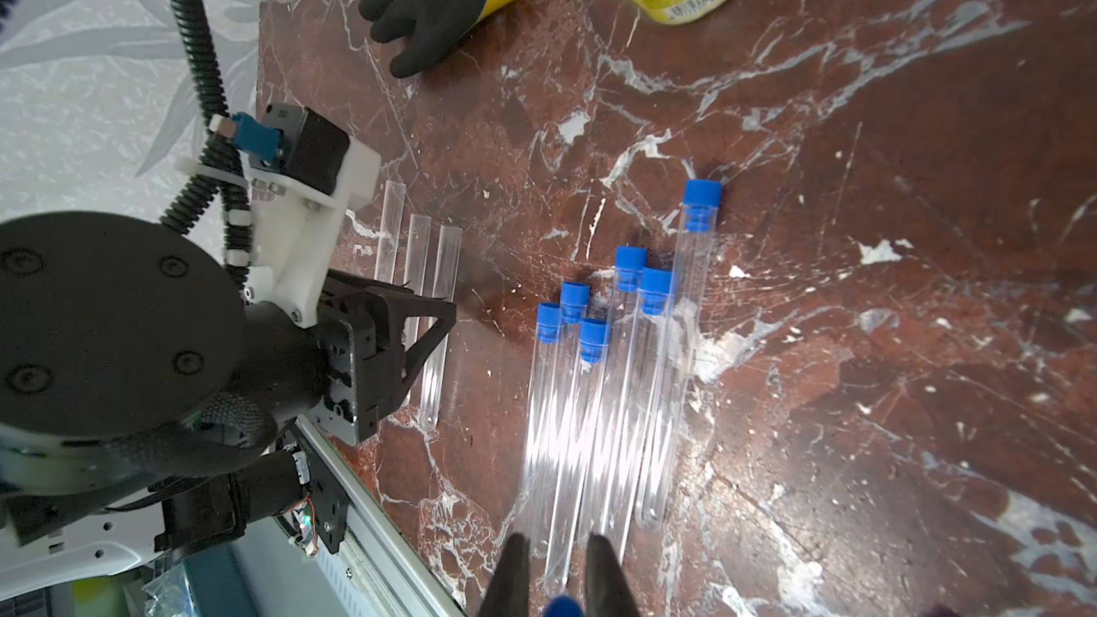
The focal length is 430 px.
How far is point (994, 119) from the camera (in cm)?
13.8
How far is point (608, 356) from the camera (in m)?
0.23
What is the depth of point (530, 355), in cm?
27.2
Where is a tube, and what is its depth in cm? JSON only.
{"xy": [579, 425], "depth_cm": 24.7}
